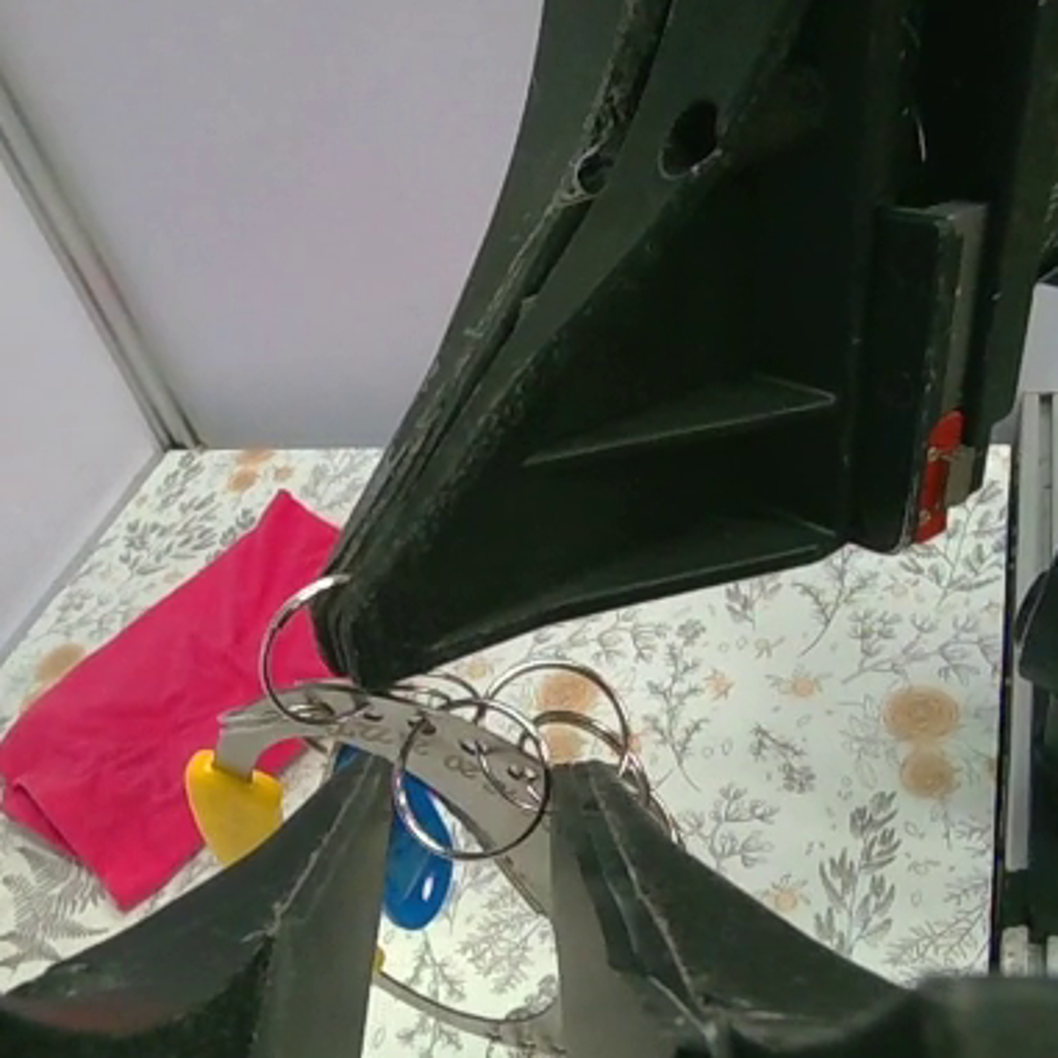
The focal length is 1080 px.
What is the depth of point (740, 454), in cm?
16.6
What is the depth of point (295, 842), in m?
0.107
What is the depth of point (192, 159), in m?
0.816
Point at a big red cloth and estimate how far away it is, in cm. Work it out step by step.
Location: (165, 717)
Endpoints: (55, 848), (325, 519)
Size in pixels = √((325 - 55)² + (848 - 519)²) = 426 px
Physical size ≈ 30.8 cm
Depth = focal length × physical size / size in pixels = 1080 × 30.8 / 426 = 78.1 cm
